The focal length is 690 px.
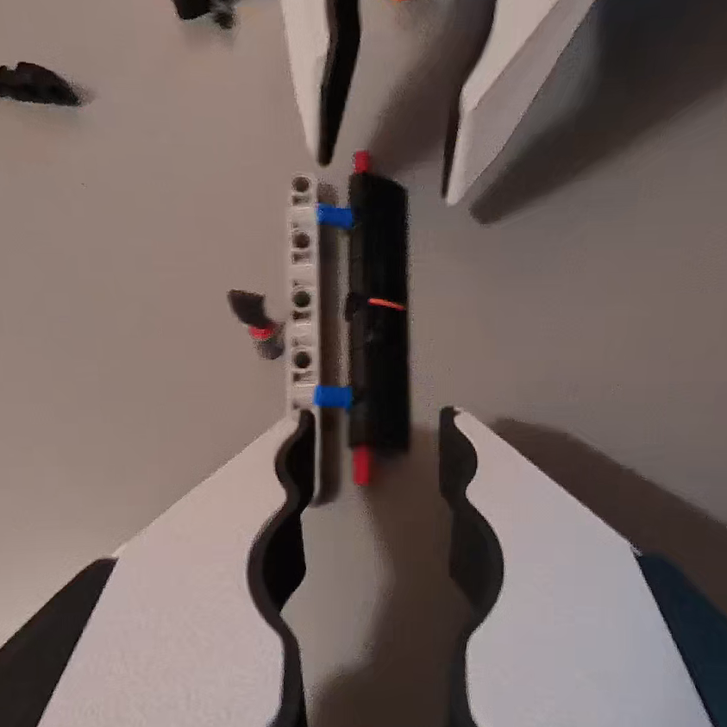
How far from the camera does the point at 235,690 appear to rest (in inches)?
2.75

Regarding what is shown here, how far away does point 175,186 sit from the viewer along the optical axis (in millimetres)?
207

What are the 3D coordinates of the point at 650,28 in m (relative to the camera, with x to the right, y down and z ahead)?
(0.078, -0.086, 0.206)

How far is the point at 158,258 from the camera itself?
19.9 centimetres

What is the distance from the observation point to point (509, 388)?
17.3 centimetres

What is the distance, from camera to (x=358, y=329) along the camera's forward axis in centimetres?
17.6

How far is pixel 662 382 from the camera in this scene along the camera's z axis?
0.168 m

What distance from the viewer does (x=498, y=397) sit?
17.2 cm

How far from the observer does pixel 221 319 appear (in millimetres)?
190

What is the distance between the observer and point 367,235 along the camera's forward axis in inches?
7.30
